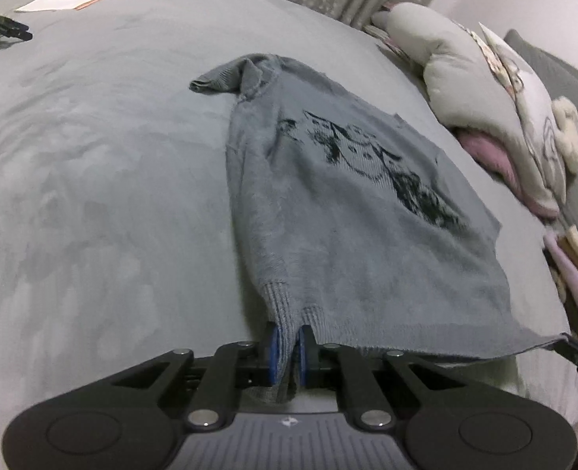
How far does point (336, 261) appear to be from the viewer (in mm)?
241

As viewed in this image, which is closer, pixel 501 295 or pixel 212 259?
pixel 212 259

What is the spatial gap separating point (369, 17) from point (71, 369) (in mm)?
2667

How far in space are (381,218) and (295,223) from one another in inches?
4.09

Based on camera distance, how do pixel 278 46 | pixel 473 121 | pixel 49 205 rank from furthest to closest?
pixel 473 121
pixel 278 46
pixel 49 205

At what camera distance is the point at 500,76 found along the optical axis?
24.33 inches

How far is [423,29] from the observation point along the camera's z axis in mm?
780

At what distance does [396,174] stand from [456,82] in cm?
57.1

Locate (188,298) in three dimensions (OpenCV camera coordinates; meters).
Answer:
(-0.066, 0.041, 0.183)

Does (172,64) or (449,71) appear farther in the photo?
(449,71)

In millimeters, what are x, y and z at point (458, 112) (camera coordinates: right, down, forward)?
(460, -346, 659)

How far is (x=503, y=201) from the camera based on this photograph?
593mm

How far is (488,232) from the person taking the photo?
419mm

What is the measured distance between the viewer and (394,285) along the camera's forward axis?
0.25 m

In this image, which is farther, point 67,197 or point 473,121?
point 473,121

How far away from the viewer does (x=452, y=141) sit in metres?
0.66

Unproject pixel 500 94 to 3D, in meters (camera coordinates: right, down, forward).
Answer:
(0.602, -0.422, 0.614)

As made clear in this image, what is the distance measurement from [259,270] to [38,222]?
17.4 cm

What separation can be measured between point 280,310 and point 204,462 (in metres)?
0.10

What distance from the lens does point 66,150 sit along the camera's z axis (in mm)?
204

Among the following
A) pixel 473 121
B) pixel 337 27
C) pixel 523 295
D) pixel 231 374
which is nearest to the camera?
pixel 231 374

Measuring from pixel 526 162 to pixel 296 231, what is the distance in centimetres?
79.3

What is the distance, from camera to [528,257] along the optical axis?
48.9 cm
